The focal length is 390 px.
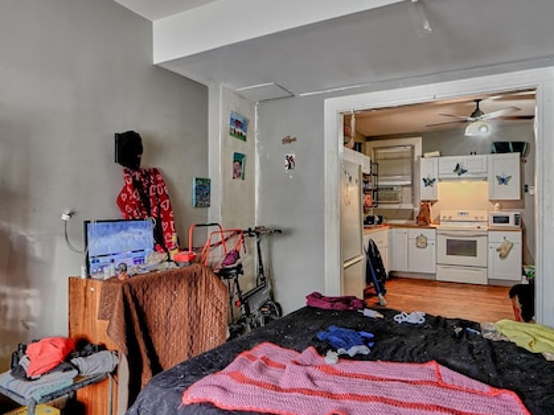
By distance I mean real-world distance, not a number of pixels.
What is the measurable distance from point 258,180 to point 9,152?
7.66 ft

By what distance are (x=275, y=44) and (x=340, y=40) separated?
441mm

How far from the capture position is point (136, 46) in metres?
2.95

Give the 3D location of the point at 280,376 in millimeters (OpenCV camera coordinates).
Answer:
(14, 665, 1537)

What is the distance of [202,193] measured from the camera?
3.58 m

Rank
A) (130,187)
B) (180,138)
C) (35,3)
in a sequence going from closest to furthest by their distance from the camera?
(35,3) < (130,187) < (180,138)

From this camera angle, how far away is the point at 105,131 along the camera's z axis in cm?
270

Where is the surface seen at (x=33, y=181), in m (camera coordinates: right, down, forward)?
(-1.42, -0.15, 2.27)

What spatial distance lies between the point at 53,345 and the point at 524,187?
6.41 m

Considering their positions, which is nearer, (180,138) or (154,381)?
(154,381)

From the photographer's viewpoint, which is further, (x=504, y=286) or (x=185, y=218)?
(x=504, y=286)

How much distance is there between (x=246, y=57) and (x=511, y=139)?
5026 millimetres

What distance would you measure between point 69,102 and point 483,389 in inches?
105

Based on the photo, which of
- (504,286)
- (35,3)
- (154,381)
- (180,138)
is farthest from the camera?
(504,286)

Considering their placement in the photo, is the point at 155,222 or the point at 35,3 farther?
the point at 155,222

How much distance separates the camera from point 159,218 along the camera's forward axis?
3.03m

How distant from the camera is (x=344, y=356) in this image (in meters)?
1.79

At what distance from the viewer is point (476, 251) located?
232 inches

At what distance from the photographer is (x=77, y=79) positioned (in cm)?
252

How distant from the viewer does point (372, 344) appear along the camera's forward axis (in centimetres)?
192

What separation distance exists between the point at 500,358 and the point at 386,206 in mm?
5405

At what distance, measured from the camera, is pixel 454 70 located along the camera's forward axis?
325 cm

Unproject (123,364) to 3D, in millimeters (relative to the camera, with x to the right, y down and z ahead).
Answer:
(-848, 865, 2136)
